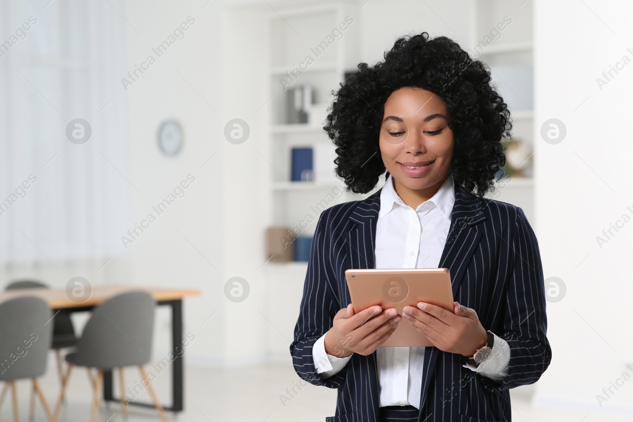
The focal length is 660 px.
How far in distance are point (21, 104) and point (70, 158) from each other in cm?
60

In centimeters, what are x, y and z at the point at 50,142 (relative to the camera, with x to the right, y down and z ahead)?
(-233, -60, 584)

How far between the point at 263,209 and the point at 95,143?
65.3 inches

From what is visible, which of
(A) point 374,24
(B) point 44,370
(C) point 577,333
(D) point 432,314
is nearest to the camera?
(D) point 432,314

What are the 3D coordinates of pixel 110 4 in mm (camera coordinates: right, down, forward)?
(-1893, -1898, 6117)

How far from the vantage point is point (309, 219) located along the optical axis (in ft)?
19.2

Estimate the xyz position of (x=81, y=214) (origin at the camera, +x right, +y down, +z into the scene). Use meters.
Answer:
(-2.13, 0.03, 6.02)

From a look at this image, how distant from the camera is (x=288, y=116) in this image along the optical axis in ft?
19.3

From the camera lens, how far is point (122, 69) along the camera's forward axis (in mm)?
6160

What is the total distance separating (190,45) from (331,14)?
126 centimetres

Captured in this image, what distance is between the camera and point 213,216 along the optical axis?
572 centimetres

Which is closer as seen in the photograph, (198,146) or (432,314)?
(432,314)

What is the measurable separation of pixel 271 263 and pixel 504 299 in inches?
184

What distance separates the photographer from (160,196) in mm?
6008

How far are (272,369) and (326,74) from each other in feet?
8.48

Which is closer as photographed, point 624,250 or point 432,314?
point 432,314

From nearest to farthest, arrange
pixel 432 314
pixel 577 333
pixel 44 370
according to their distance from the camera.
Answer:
1. pixel 432 314
2. pixel 44 370
3. pixel 577 333

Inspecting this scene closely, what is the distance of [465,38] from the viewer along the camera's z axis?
493 cm

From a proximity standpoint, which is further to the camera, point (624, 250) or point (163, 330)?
point (163, 330)

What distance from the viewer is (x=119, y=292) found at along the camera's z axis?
3.98 m

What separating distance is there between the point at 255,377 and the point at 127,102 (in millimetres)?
2803

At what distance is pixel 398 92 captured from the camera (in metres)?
1.37

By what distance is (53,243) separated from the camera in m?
5.84
